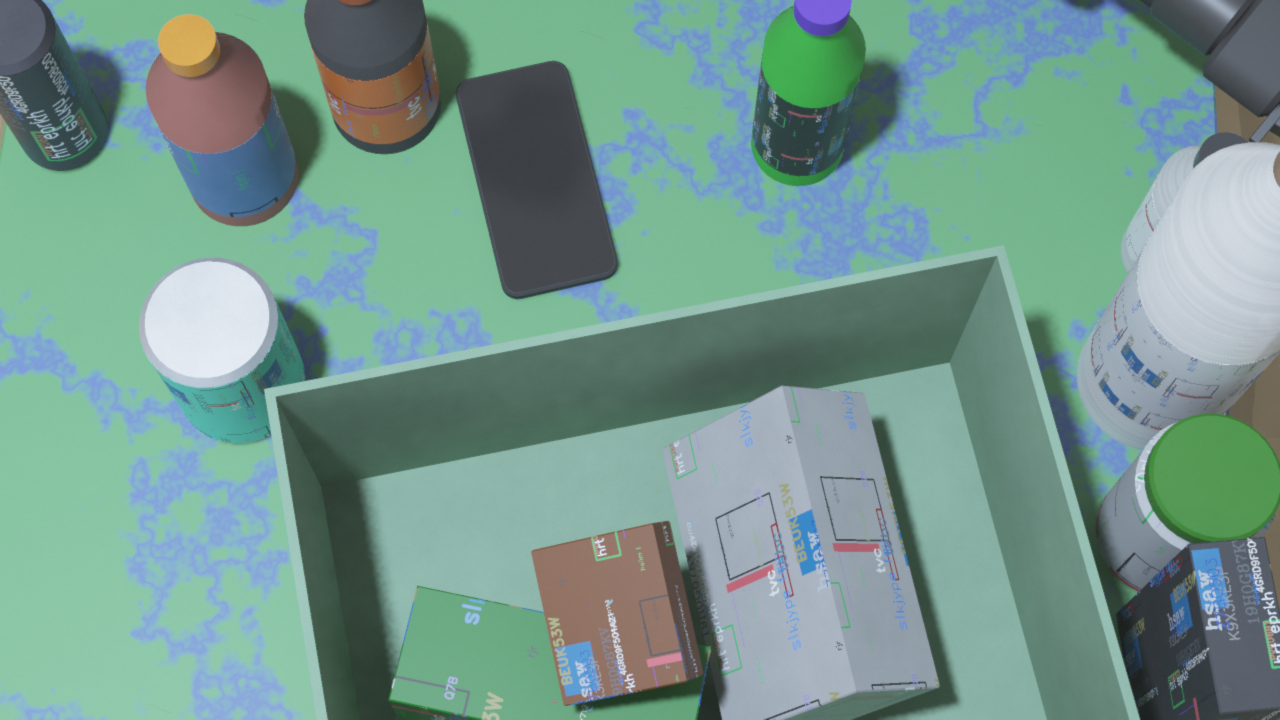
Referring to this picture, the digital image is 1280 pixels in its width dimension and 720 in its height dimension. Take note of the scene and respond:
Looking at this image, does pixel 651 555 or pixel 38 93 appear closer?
pixel 651 555

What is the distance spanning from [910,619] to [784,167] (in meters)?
0.295

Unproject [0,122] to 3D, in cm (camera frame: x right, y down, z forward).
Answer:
(-65.7, -24.4, 216.6)

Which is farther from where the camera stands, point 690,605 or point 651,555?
point 690,605

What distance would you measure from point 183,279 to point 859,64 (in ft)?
1.260

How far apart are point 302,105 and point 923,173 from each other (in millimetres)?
379

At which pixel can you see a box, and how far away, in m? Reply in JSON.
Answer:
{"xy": [617, 613], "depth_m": 1.041}

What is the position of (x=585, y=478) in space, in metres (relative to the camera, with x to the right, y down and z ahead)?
(-0.031, 0.068, 1.206)

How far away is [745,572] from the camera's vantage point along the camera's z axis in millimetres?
1114

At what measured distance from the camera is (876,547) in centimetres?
110.5

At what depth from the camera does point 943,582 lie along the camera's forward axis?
3.896ft

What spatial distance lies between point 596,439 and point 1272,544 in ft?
3.415

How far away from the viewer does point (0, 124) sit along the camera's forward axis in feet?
7.105

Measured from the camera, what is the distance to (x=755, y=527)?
3.644 ft

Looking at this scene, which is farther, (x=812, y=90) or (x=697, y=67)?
(x=697, y=67)

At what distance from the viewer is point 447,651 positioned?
1.084m

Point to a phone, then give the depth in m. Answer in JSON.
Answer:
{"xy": [536, 180], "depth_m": 1.261}

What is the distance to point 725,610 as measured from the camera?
112.3 cm

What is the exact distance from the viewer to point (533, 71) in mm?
1284
